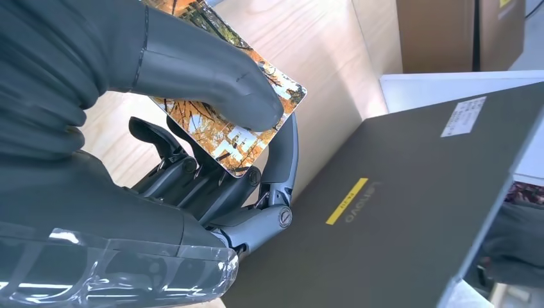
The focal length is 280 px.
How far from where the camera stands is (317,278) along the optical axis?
0.857 ft

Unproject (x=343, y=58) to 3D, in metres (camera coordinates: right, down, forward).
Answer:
(0.108, -0.148, 0.411)

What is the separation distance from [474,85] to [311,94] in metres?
0.217

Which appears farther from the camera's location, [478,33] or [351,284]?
[478,33]

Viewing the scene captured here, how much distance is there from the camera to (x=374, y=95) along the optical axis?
476mm

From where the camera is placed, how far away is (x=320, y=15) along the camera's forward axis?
36.5 centimetres

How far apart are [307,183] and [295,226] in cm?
8.8

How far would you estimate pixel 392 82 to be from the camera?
18.05 inches

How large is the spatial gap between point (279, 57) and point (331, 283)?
0.260 metres

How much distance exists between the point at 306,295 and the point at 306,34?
0.307 metres

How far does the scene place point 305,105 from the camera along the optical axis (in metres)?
0.387

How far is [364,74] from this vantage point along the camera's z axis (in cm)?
44.6

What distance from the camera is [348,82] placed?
1.410ft

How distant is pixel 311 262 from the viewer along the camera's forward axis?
11.22 inches

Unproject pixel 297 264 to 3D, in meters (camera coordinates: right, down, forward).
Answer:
(0.029, 0.115, 0.299)

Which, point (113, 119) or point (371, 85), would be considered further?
point (371, 85)

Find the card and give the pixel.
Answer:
(238, 131)
